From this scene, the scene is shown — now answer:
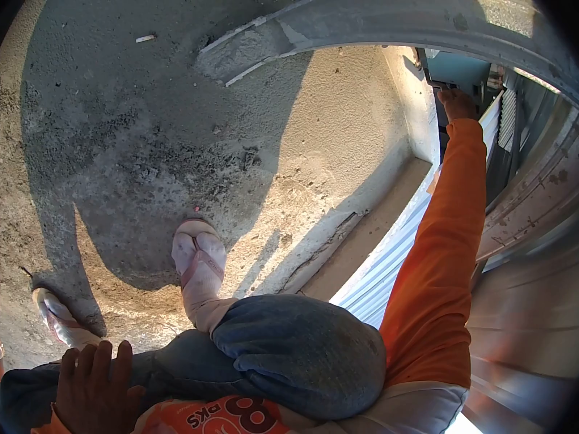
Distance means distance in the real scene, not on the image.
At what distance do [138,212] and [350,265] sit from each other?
0.535 metres

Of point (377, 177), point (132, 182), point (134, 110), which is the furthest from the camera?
point (377, 177)

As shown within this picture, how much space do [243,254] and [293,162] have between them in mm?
229

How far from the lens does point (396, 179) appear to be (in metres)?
0.661

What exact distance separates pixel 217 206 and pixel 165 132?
0.170m

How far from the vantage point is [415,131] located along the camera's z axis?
0.573m

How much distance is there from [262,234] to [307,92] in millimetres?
319

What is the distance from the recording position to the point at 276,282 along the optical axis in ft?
1.953

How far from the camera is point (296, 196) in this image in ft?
1.640

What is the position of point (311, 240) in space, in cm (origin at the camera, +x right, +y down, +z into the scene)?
(5.9, 6.3, 59.6)

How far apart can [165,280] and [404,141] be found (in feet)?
2.527

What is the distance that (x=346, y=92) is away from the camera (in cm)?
42.4

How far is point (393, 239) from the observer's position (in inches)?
24.65

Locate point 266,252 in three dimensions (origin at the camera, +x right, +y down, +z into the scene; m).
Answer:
(-0.055, 0.085, 0.526)

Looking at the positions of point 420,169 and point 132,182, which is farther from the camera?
point 420,169

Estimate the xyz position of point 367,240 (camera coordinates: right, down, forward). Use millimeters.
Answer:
(226, 68, 613)

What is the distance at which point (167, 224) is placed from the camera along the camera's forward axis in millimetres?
358

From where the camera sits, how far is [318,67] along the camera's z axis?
0.363 metres

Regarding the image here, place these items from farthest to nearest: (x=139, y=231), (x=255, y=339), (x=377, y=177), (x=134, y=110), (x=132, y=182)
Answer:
(x=377, y=177) → (x=139, y=231) → (x=132, y=182) → (x=134, y=110) → (x=255, y=339)

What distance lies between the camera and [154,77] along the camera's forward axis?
23.3 centimetres

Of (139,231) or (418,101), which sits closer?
(139,231)

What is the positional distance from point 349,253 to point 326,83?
0.454 metres

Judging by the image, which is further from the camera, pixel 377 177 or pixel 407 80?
pixel 377 177
